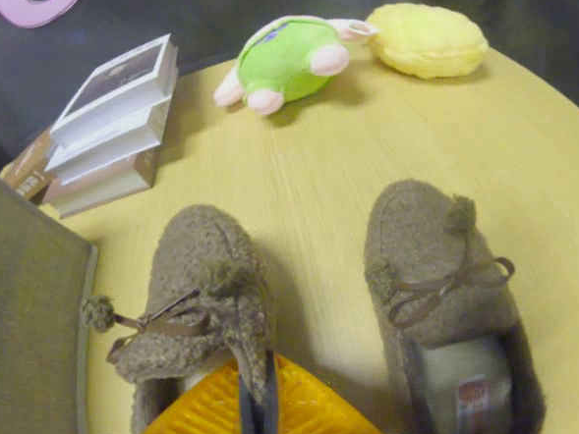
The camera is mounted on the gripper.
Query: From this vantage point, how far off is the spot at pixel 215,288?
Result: 130 mm or so.
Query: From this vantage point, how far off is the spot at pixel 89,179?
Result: 339 mm or so.
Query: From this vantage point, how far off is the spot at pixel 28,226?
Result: 218 mm or so.
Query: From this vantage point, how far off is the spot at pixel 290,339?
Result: 221 mm or so.
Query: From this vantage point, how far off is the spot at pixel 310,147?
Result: 344 mm or so.
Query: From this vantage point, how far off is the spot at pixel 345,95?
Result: 393 mm or so.
